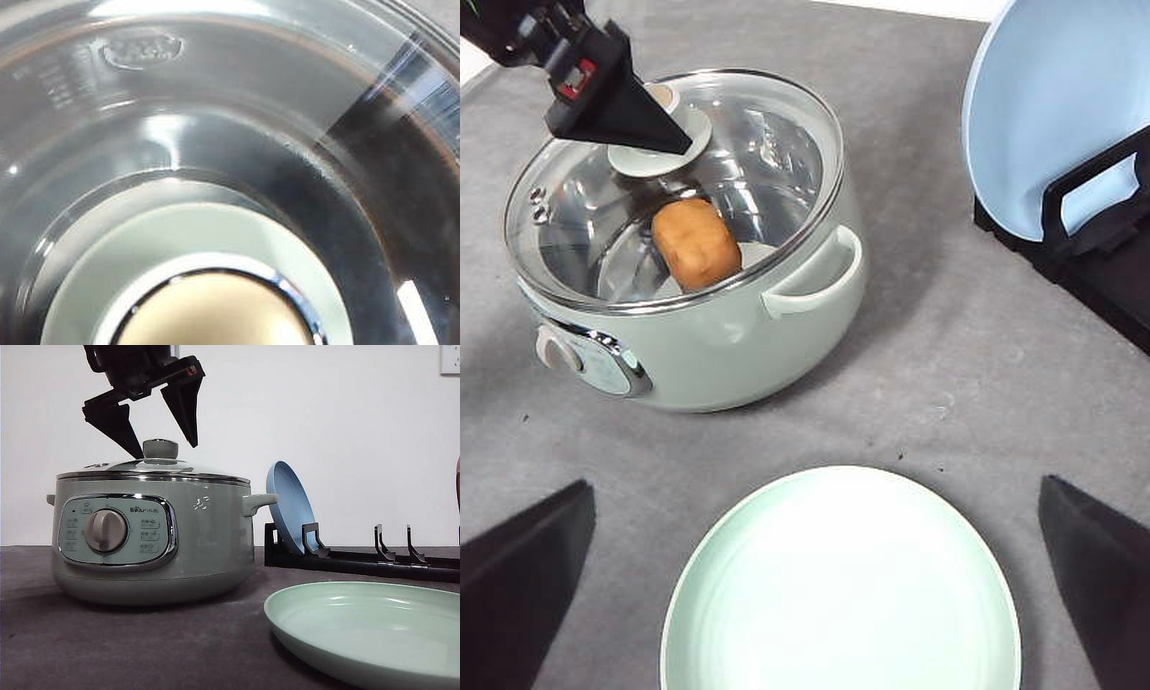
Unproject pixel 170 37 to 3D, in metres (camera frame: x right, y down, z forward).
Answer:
(-0.019, -0.043, 0.195)

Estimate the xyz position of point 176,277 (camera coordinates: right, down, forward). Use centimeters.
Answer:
(-1.0, 2.0, 11.3)

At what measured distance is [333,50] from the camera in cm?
19.5

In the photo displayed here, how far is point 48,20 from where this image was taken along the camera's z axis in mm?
178

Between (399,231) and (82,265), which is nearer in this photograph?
(82,265)

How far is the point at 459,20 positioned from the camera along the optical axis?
347 millimetres

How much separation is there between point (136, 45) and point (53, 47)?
26 millimetres

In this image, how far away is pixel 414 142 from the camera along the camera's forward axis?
0.676 ft

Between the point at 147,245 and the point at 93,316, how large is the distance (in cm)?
1.9

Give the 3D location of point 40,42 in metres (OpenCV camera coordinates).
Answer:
(-0.056, -0.039, 0.181)

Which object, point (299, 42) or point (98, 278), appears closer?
point (98, 278)

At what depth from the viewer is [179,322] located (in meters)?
0.111

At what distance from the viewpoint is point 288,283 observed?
11.8 centimetres

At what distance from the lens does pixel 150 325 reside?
0.363ft

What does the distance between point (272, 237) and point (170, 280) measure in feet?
0.107

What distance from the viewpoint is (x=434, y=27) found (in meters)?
0.185

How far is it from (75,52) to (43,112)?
25 mm

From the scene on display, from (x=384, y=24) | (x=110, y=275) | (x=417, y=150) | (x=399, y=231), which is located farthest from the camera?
(x=399, y=231)

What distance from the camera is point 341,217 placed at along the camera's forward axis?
0.263m

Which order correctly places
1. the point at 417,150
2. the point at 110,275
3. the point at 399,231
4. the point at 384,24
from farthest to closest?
the point at 399,231
the point at 417,150
the point at 384,24
the point at 110,275

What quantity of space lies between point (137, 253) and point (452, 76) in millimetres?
116

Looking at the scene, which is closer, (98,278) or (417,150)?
(98,278)
